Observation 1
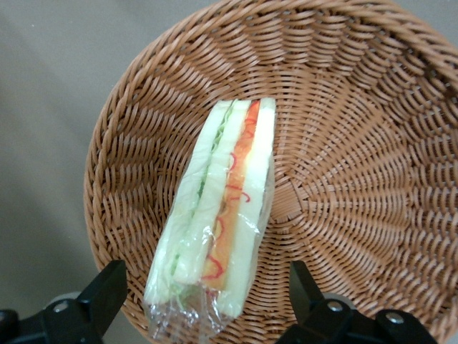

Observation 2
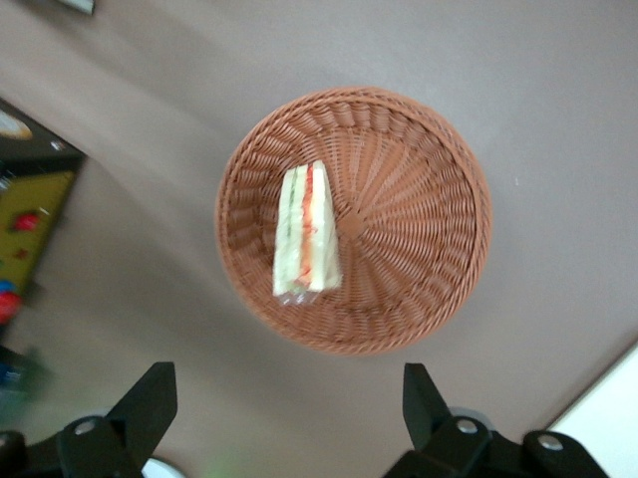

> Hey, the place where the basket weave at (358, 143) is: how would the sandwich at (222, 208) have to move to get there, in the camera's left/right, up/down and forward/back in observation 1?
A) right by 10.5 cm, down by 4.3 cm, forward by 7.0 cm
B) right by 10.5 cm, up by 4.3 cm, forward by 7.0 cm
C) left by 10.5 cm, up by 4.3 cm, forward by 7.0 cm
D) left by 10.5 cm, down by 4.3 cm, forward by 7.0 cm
B)
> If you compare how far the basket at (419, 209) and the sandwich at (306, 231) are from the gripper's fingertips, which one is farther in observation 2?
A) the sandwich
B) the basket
B)
